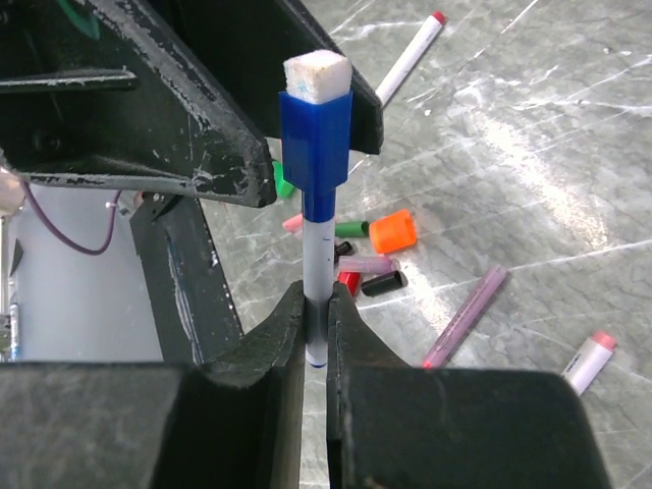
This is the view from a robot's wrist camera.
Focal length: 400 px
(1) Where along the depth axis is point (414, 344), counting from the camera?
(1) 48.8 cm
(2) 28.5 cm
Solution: 2
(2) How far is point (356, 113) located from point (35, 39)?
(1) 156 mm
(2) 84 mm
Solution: 2
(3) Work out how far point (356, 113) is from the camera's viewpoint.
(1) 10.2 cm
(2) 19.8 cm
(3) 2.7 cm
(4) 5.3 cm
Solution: 1
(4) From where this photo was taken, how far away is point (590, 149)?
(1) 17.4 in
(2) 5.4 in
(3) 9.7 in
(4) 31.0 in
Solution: 3
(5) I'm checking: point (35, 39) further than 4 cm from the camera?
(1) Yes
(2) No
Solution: 1
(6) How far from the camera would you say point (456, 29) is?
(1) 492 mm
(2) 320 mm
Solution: 2
